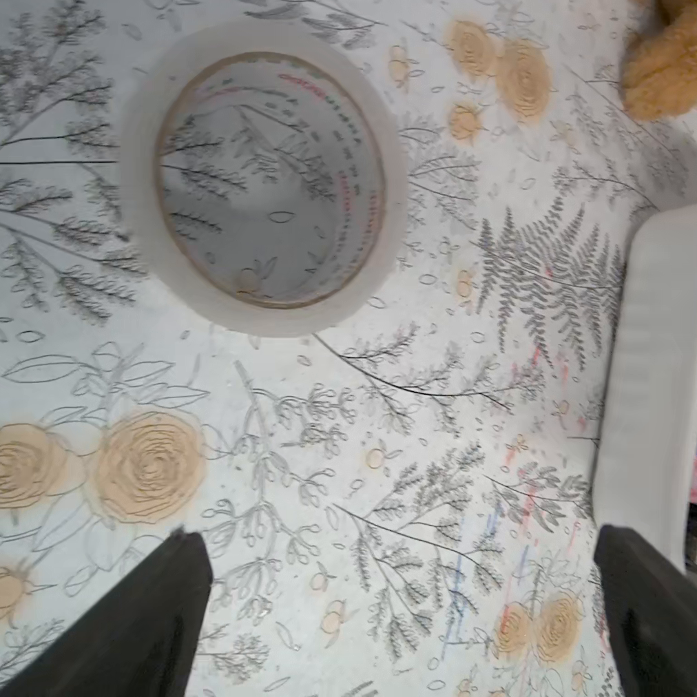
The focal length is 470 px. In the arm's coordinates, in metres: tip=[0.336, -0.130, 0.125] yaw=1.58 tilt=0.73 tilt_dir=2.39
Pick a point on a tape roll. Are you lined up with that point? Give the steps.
Tape roll: at (260, 179)
Going straight down, the gripper lands at: (246, 424)
Offset right in the image: about 0.004 m
Offset up in the image: about 0.096 m
Image right, in the arm's axes = (cos(yaw), sin(yaw)) = (cos(1.58), sin(1.58)) = (-0.009, 1.000)
Image up, in the arm's axes = (-sin(yaw), cos(yaw)) = (-1.000, -0.009)
Move = offset right * image right + offset up * image up = 0.004 * (-0.009, 1.000) + 0.096 * (-1.000, -0.009) = (-0.096, 0.003) m
New position = tip + move = (0.336, -0.130) + (-0.096, 0.003) = (0.240, -0.127) m
Length of the move = sqrt((-0.096)^2 + 0.003^2) = 0.096 m
Lined up (within 0.02 m)? 0.096 >= 0.02, so no
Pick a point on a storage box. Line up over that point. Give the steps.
Storage box: at (647, 315)
Going straight down, the gripper lands at: (246, 424)
Offset right in the image: about 0.242 m
Offset up in the image: about 0.040 m
Image right, in the arm's axes = (cos(yaw), sin(yaw)) = (cos(1.58), sin(1.58)) = (-0.009, 1.000)
Image up, in the arm's axes = (-sin(yaw), cos(yaw)) = (-1.000, -0.009)
Move = offset right * image right + offset up * image up = 0.242 * (-0.009, 1.000) + 0.040 * (-1.000, -0.009) = (-0.042, 0.242) m
New position = tip + move = (0.336, -0.130) + (-0.042, 0.242) = (0.294, 0.112) m
Length of the move = sqrt((-0.042)^2 + 0.242^2) = 0.246 m
Already lined up (within 0.02 m)? 0.246 >= 0.02, so no
